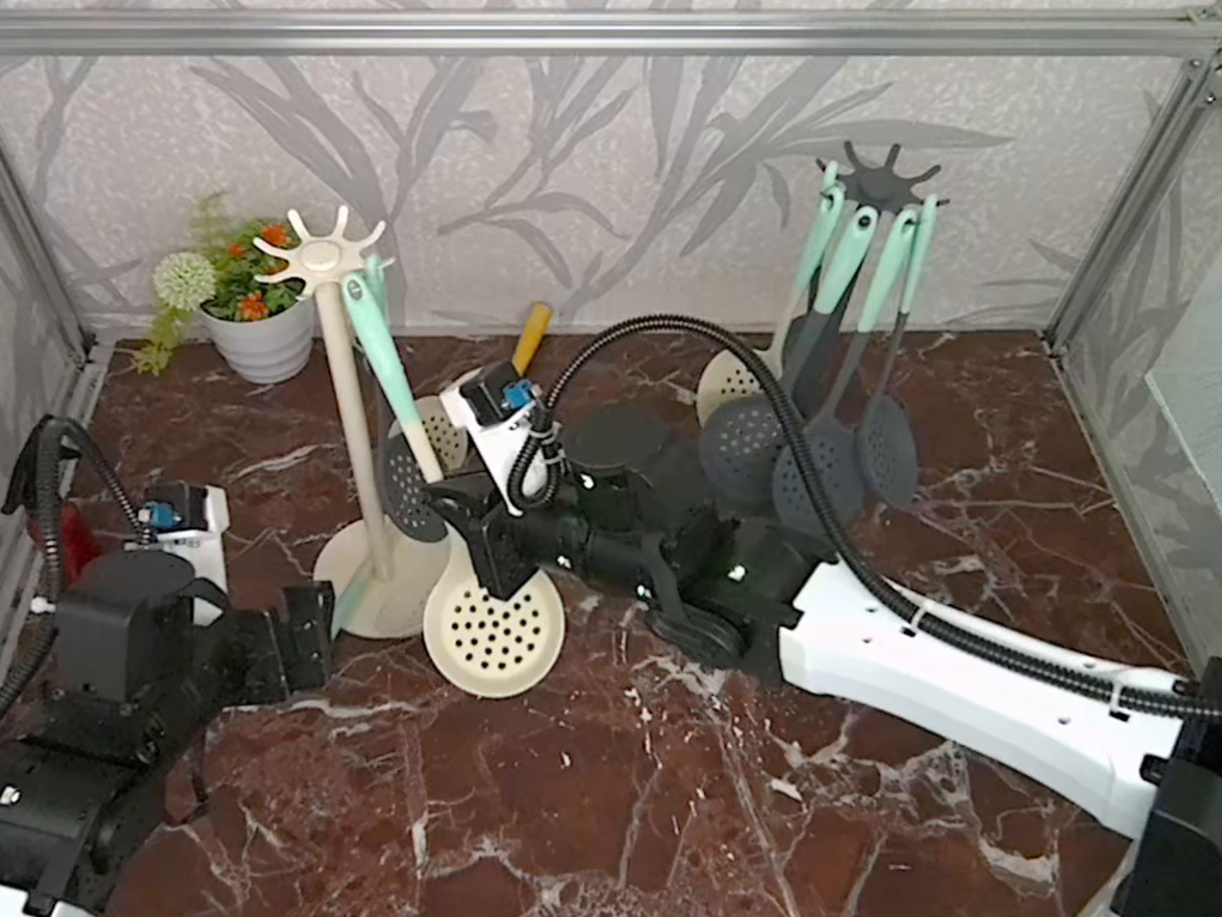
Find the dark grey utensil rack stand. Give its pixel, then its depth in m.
(898, 189), 0.775 m
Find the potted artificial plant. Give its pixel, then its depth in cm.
(258, 330), 109.0 cm
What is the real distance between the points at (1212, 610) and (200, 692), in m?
0.973
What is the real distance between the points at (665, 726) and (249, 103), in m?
0.721
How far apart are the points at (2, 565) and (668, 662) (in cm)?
69.8
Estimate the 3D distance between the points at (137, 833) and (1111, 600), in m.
0.908
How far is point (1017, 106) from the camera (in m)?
1.051
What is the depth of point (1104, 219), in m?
1.139
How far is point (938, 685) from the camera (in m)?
0.499
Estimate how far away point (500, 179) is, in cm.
111.2
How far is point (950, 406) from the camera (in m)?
1.167
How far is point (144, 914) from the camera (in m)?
0.822
